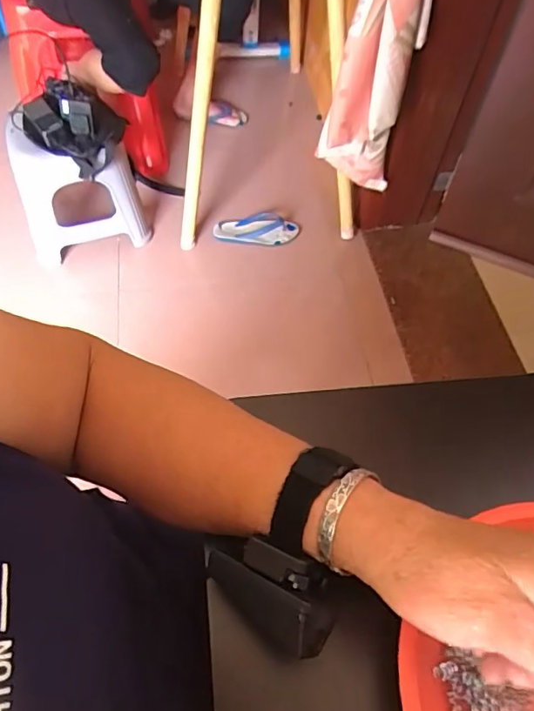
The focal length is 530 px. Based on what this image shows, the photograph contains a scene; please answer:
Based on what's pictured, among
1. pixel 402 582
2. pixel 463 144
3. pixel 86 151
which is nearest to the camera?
pixel 402 582

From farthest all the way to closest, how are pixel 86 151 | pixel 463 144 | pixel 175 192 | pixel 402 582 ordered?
pixel 175 192
pixel 463 144
pixel 86 151
pixel 402 582

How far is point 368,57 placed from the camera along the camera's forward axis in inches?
43.98

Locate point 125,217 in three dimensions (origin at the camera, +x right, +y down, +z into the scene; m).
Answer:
(-0.384, -0.375, 1.420)

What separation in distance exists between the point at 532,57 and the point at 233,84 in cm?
111.3

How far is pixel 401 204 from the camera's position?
149.9 cm

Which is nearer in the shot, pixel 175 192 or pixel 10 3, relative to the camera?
pixel 10 3

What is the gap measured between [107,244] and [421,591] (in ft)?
4.570

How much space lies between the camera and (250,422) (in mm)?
311

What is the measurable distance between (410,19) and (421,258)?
25.66 inches

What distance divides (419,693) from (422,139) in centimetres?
130.3

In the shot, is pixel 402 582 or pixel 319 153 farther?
pixel 319 153

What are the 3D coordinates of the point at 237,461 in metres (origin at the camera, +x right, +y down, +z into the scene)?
(-0.016, 0.058, 0.286)

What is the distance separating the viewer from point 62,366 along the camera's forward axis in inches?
11.87

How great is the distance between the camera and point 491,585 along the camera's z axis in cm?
21.5

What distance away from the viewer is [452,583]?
0.220 metres

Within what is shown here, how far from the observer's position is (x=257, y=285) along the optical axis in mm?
1523

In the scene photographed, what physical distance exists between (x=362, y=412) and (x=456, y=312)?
1.138m

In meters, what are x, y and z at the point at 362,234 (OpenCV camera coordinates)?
(0.282, -0.358, 1.577)

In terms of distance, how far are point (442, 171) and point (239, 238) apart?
1.924 feet

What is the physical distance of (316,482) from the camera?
0.882 feet

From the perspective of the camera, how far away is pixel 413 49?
1.079 meters

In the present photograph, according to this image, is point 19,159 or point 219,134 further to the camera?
point 219,134
